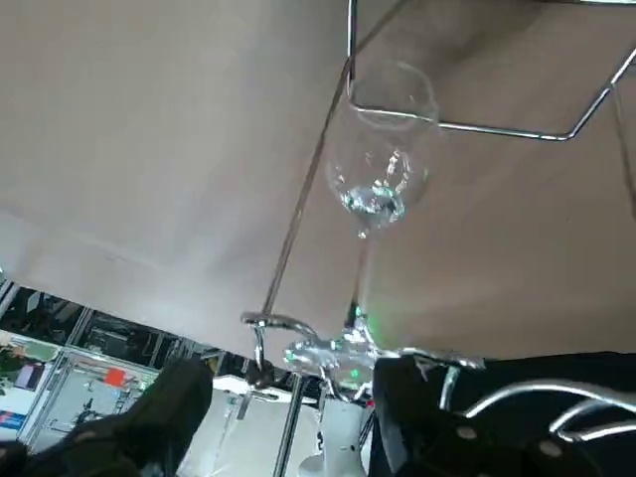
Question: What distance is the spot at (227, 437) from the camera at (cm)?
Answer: The camera is 379.8 centimeters from the spot at (227, 437).

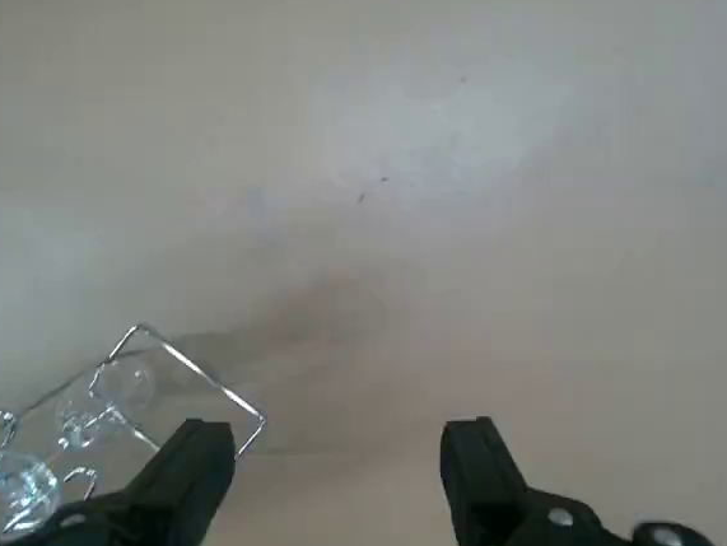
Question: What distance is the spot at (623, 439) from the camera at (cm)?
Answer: The camera is 63.4 centimeters from the spot at (623, 439).

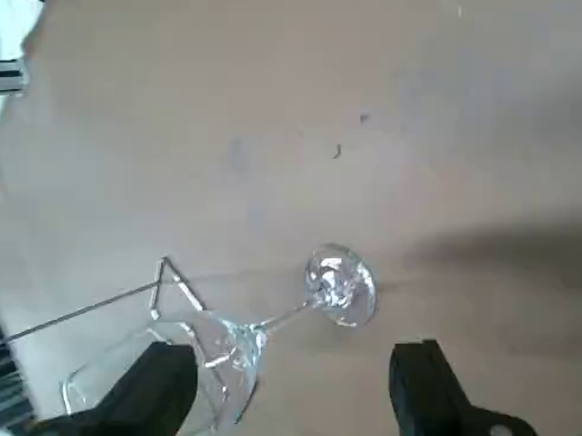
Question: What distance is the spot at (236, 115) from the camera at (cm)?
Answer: The camera is 40.2 centimeters from the spot at (236, 115).

